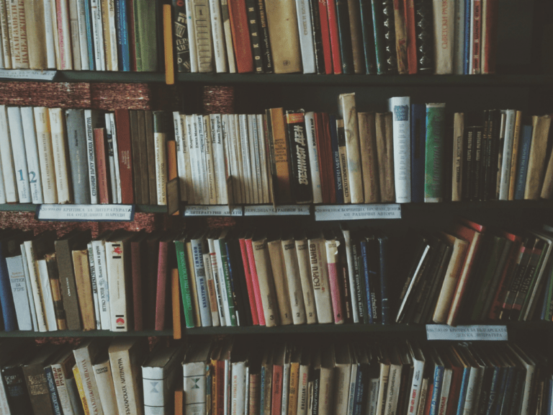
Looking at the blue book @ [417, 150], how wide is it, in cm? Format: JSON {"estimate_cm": 2.9}
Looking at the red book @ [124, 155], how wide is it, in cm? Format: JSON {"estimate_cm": 3.0}
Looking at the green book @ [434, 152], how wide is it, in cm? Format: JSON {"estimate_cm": 3.8}
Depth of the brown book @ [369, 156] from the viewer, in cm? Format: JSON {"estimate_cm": 103.4}
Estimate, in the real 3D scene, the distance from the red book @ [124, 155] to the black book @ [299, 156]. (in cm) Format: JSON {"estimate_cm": 37.9}
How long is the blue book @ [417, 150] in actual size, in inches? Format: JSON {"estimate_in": 8.4}
